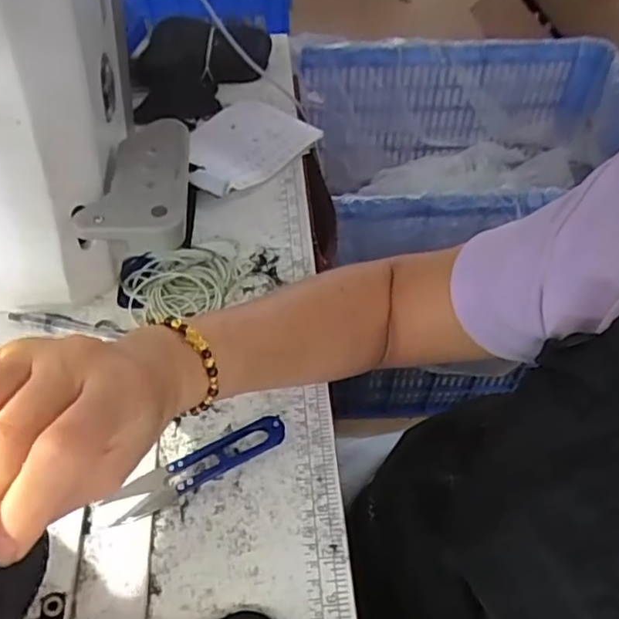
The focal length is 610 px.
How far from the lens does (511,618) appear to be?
0.24m

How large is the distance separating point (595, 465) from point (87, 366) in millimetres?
190

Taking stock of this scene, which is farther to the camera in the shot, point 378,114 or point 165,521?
point 378,114

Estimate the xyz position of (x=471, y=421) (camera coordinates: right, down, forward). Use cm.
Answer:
(11.4, 7.9, 42.7)

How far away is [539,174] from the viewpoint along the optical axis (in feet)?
3.34

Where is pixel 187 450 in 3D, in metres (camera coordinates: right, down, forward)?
(-0.080, 0.093, 0.396)

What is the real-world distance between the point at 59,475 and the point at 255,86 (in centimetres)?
53.5

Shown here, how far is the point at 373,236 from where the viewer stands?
80.0 centimetres

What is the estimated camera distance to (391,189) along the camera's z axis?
1.03 metres

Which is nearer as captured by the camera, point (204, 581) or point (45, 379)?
point (45, 379)

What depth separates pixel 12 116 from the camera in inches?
13.30

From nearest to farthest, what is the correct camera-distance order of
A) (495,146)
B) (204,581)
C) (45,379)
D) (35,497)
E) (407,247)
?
1. (35,497)
2. (45,379)
3. (204,581)
4. (407,247)
5. (495,146)

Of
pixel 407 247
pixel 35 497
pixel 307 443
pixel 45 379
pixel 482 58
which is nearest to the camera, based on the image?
pixel 35 497

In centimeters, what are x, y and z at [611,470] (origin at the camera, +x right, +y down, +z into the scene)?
(11.1, 5.9, 22.3)

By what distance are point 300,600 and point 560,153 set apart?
0.91 metres

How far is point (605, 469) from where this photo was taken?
22.6cm

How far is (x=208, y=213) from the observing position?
530 millimetres

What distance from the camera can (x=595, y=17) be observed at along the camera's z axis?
4.421 feet

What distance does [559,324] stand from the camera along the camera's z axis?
27.8 centimetres

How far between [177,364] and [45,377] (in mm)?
90

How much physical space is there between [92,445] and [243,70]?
535 mm

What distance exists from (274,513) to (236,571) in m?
0.04

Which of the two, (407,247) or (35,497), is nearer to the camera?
(35,497)
